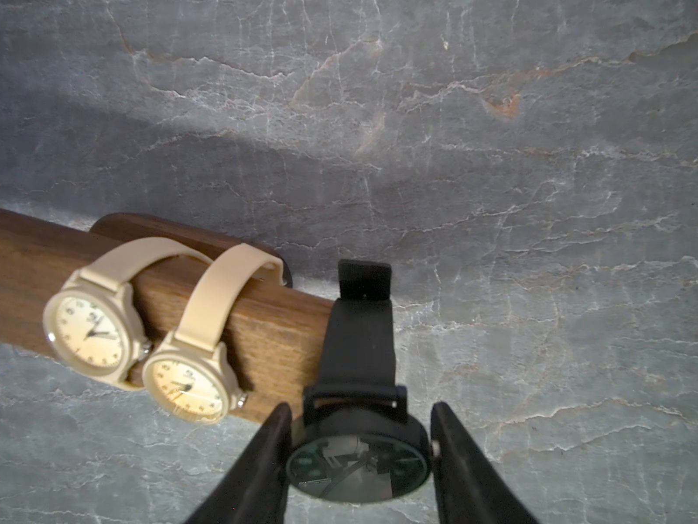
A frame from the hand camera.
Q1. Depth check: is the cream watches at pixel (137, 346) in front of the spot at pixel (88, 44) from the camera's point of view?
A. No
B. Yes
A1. B

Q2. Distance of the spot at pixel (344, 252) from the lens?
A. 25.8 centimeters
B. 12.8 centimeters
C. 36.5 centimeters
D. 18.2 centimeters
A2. D

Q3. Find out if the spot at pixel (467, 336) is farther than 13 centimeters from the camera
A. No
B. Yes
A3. B

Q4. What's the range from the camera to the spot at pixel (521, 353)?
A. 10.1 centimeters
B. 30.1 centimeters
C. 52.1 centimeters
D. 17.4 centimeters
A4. D

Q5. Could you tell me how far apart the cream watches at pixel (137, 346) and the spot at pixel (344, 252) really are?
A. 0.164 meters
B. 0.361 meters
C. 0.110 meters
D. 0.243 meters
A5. C

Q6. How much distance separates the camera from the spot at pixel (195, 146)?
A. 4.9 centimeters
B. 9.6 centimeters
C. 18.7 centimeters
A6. C

